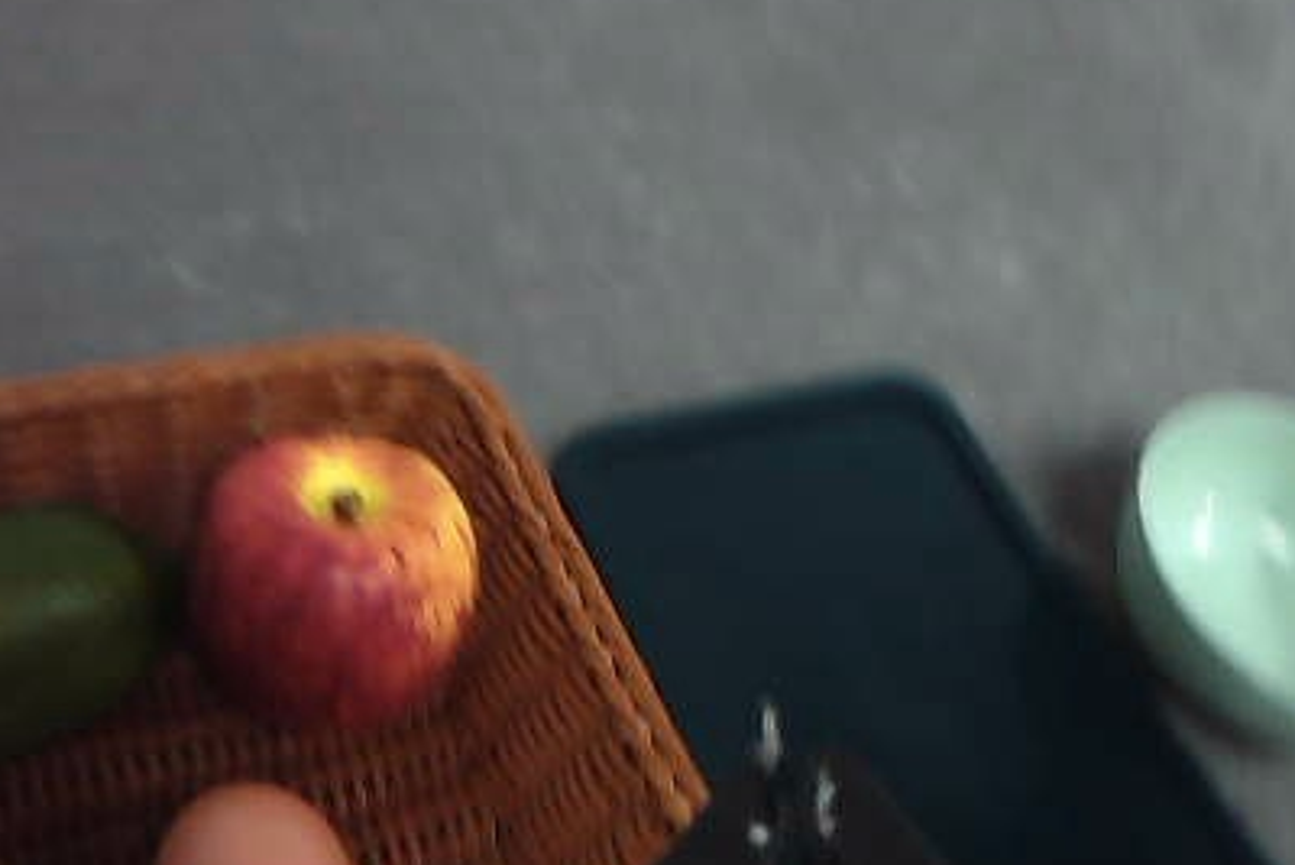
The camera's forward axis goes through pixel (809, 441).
Along the camera axes (x right, y down, z forward), how far is the apple from the camera in each direction? Give signed values in centimeters.
-11.4, 2.8, 35.6
where is the avocado relative to the camera? answer as x, y, z in centimeters, using x right, y down, z forward.
-18.5, 4.3, 33.9
